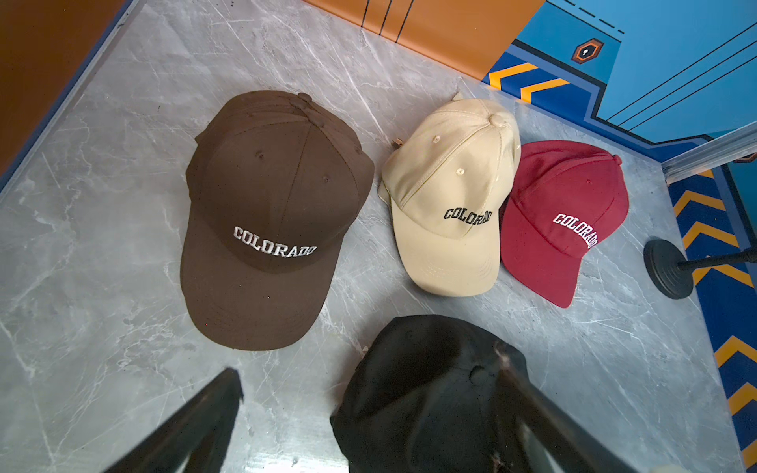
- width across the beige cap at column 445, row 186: 16.9 centimetres.
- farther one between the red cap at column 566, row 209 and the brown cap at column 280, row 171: The red cap.
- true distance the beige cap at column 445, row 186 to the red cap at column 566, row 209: 20.8 centimetres.
